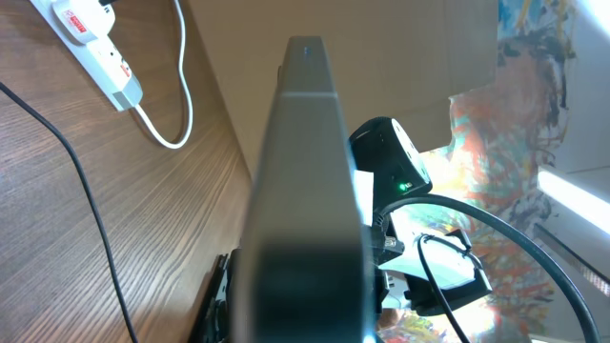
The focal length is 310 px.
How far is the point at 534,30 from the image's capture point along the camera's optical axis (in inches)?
83.91

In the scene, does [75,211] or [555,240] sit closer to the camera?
[75,211]

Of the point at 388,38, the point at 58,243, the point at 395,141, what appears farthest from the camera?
the point at 388,38

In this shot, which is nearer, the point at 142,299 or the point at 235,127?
the point at 142,299

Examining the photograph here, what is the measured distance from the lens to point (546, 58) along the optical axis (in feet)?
7.204

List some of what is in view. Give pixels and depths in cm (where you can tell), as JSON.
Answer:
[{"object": "phone", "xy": [305, 191]}, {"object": "socket", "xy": [91, 38], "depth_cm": 36.3}]

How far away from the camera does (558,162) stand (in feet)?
8.143

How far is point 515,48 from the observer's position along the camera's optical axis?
7.163 ft

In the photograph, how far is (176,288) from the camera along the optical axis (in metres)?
0.491

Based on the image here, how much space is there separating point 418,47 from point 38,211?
34.01 inches

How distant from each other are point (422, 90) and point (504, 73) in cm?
185.4

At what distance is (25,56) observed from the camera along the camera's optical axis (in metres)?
0.322

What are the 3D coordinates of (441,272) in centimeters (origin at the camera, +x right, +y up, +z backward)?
(17.0, -12.5, -38.3)

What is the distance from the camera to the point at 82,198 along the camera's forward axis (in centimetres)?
35.2

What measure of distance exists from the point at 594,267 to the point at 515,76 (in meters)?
1.524

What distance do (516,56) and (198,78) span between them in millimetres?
2374

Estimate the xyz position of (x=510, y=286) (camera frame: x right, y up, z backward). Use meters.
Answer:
(1.991, -1.106, -2.972)

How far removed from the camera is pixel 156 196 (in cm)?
49.1
